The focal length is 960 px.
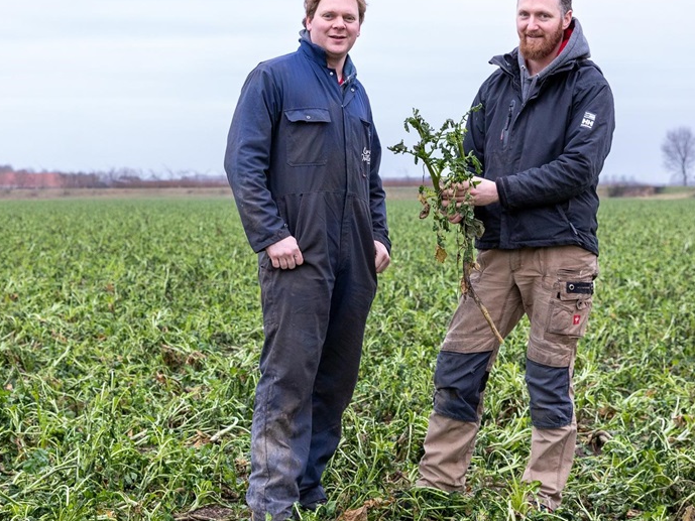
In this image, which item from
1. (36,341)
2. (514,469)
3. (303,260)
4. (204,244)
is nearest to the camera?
(303,260)

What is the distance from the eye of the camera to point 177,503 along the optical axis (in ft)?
14.6

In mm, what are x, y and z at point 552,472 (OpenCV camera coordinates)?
(886, 918, 4210)

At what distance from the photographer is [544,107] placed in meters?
4.05

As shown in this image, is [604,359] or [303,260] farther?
[604,359]

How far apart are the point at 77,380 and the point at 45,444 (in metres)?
1.09

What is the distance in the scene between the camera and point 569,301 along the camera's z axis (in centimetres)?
408

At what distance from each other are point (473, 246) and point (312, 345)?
85 centimetres

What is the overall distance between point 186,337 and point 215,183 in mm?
69271

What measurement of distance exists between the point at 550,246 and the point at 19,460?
2.94 meters

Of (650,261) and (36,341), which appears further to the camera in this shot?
(650,261)

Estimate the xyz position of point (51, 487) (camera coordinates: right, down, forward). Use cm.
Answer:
(-135, 104, 435)

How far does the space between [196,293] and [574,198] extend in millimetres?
6418

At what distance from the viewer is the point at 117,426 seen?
5.19m

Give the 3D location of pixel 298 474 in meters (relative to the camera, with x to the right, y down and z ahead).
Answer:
(-0.21, 0.89, 3.98)

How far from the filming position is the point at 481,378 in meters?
4.26

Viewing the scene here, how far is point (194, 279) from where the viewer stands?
11249 mm

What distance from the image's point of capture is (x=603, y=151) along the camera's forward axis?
13.1 ft

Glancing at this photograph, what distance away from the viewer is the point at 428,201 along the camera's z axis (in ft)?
13.4

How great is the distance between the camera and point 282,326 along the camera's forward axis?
390cm

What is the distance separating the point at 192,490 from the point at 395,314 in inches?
155

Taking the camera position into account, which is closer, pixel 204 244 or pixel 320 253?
pixel 320 253

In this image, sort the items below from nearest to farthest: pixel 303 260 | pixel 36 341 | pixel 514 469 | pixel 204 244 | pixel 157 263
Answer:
pixel 303 260
pixel 514 469
pixel 36 341
pixel 157 263
pixel 204 244
